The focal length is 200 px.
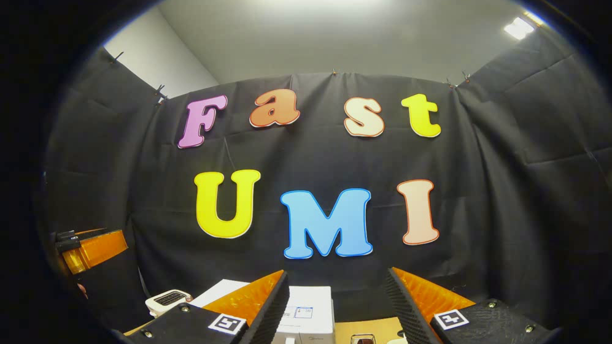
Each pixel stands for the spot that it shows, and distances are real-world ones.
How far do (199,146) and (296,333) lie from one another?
0.904m

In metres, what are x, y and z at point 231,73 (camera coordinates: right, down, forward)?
(-0.974, -1.403, 2.033)

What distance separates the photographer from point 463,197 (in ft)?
2.149

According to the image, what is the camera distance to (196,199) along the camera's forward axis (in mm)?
756

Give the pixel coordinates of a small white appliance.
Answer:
[166, 300]

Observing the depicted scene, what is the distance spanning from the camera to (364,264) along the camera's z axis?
650mm

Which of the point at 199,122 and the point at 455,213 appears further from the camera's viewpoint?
the point at 199,122

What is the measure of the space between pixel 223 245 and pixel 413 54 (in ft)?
8.013

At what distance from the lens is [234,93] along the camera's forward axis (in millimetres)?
923

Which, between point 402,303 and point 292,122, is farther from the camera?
point 292,122

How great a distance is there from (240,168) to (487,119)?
3.813 ft

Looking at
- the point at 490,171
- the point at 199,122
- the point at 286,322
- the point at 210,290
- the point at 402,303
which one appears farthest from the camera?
the point at 199,122

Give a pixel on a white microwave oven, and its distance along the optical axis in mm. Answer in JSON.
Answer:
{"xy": [309, 328], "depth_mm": 313}

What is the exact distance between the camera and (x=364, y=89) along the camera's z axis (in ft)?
2.918

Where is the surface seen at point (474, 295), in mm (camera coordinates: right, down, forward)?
(758, 634, 463)

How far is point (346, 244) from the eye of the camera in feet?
2.236

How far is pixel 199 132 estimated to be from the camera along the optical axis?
0.856 meters

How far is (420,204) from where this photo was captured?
69.2cm

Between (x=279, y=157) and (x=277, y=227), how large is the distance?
0.311m
